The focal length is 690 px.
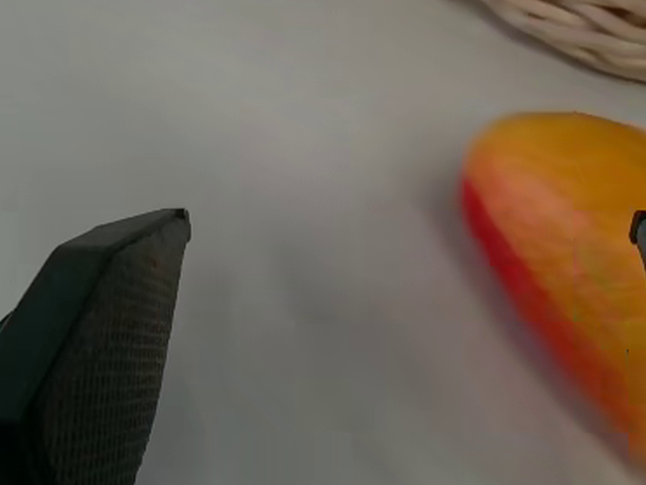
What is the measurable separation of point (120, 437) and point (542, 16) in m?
0.186

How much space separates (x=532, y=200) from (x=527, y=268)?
14 millimetres

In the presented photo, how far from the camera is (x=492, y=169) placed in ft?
0.490

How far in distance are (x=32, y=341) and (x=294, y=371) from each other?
3.40 inches

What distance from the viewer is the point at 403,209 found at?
0.584 ft

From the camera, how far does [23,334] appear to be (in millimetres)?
68

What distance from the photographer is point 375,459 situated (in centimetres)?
14.1

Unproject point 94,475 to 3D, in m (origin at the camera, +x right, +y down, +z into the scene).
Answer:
(-0.023, 0.023, 0.072)

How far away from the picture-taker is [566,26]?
20.8 centimetres

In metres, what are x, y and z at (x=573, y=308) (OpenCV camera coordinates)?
(0.049, 0.013, 0.135)

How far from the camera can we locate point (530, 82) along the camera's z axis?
0.696ft

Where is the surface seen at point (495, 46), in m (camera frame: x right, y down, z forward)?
(0.057, -0.065, 0.221)

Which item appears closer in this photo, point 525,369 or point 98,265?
point 98,265

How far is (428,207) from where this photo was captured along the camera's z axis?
179 millimetres

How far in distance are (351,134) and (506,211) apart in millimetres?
62

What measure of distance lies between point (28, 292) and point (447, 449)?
98 millimetres

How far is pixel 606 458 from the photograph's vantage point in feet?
0.472

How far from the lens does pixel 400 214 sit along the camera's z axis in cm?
17.7

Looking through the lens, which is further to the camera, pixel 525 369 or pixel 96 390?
pixel 525 369

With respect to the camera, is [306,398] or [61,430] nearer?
[61,430]

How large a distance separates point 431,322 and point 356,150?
0.055 meters
